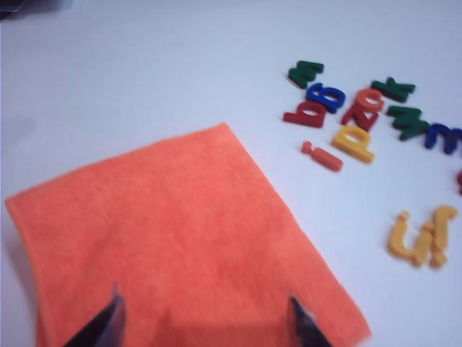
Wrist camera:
The remaining forward travel before the fingers are even with the cloth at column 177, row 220 is 85 mm.
Horizontally, the cloth is offset from the gripper to the left.
